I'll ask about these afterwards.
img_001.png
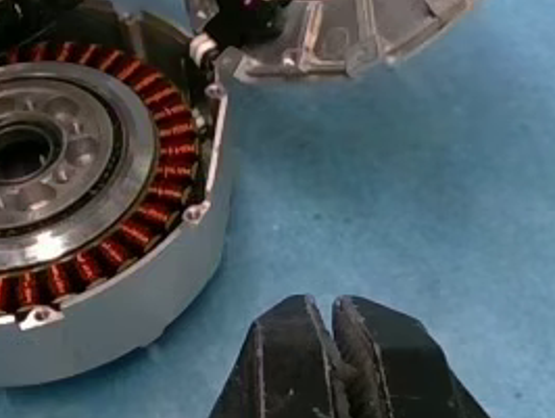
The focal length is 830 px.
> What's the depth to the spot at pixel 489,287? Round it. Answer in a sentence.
I'd say 0.19 m.
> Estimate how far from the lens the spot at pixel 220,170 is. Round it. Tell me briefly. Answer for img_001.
0.17 m, roughly.
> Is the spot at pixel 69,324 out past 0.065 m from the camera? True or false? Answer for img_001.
True
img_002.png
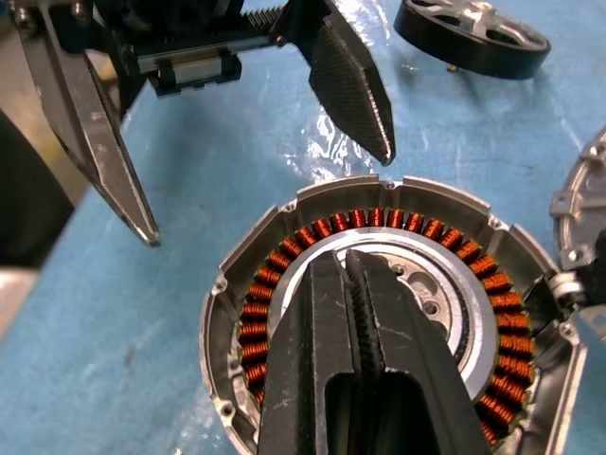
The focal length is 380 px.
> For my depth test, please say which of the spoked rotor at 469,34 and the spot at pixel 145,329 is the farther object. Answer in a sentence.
The spoked rotor at 469,34 is further.
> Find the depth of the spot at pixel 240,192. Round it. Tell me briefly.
Around 0.19 m.
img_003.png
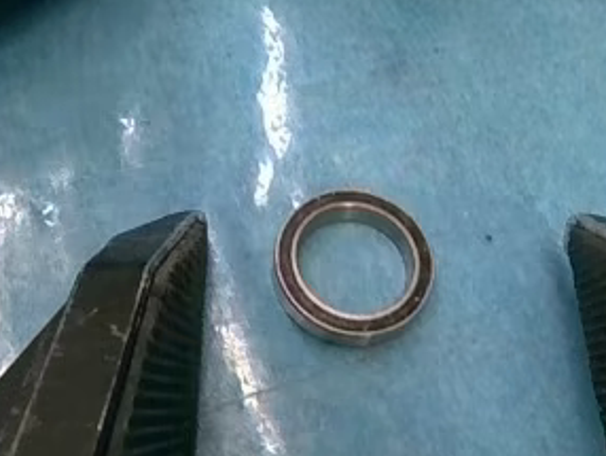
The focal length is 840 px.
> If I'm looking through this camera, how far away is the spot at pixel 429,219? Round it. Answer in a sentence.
The camera is 0.11 m from the spot at pixel 429,219.
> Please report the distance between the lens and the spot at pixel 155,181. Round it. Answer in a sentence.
I'd say 0.11 m.
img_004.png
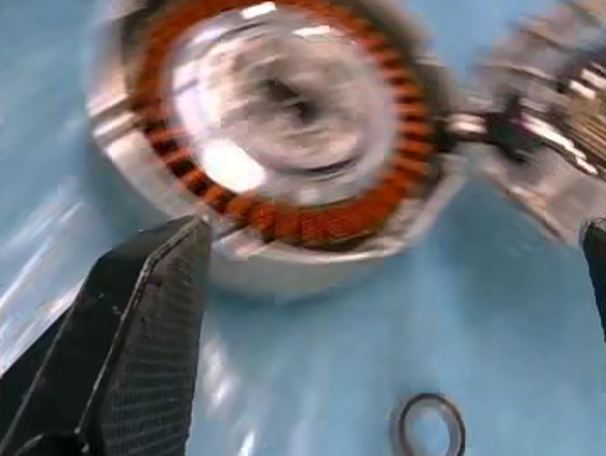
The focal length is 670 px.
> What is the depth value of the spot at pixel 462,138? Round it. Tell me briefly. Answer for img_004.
0.17 m.
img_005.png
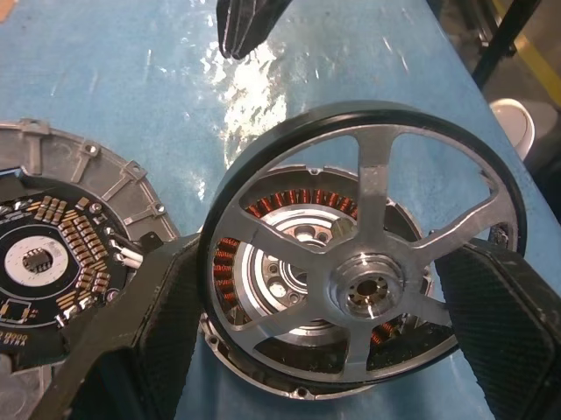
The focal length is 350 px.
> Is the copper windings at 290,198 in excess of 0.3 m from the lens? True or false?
False
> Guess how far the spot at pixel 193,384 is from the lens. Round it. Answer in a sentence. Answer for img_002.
It's about 0.13 m away.
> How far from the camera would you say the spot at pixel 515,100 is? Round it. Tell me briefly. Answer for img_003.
Estimated at 0.13 m.
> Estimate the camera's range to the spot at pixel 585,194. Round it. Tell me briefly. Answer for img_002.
0.10 m, roughly.
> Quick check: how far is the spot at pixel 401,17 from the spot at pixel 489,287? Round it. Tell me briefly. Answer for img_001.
Roughly 0.06 m in a straight line.
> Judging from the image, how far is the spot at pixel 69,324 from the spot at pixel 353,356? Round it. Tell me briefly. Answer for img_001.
Close to 0.08 m.
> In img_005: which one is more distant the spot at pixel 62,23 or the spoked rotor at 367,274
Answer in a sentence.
It's the spot at pixel 62,23.
